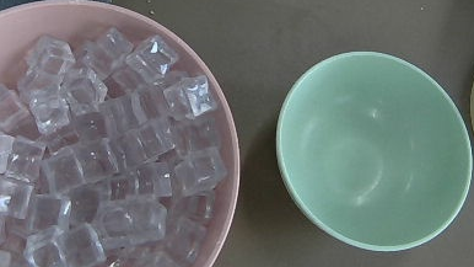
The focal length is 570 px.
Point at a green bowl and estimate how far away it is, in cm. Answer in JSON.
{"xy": [375, 145], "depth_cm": 42.3}
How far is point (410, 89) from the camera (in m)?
0.41
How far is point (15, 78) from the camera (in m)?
0.38
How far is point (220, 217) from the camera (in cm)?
31.8
